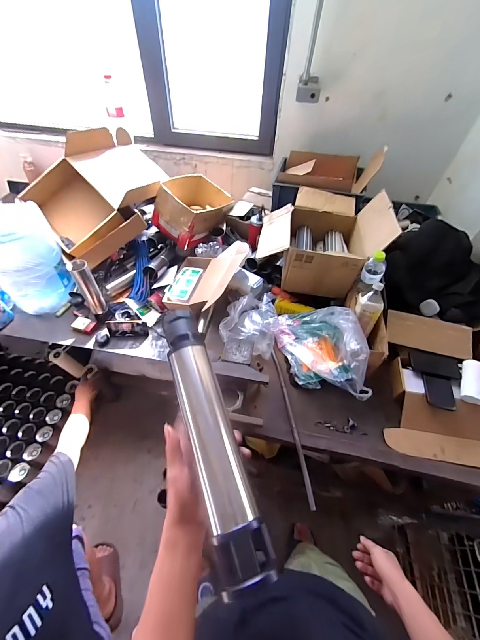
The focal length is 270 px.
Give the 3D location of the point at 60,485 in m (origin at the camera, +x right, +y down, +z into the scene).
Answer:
(-0.571, 0.525, 0.873)

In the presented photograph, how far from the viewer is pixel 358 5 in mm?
1074

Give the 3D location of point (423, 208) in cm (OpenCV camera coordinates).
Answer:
(95.6, -57.9, 143.0)

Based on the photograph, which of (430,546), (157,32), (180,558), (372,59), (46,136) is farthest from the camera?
(46,136)

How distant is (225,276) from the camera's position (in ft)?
3.46

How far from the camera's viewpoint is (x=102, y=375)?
1.51 meters

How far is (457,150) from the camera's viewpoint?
1.35 meters

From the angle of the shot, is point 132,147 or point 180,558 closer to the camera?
point 180,558

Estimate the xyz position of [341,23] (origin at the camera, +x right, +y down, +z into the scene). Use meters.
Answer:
(0.414, -1.215, 1.125)

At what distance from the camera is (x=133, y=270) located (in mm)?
1269

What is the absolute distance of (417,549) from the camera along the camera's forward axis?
108.4 centimetres

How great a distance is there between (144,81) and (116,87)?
144 millimetres

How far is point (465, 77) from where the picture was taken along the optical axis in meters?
1.20

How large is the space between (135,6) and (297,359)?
1.66 m

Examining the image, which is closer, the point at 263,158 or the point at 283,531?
the point at 283,531

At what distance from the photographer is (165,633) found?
1.044ft

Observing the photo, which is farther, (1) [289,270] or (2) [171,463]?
(1) [289,270]

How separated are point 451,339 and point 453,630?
2.986 ft

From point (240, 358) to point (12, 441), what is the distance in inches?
44.49

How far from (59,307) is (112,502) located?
0.96 m

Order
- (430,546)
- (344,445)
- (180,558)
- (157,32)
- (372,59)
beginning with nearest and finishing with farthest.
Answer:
1. (180,558)
2. (344,445)
3. (430,546)
4. (372,59)
5. (157,32)

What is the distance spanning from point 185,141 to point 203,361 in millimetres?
1646

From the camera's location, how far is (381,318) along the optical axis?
0.93 m
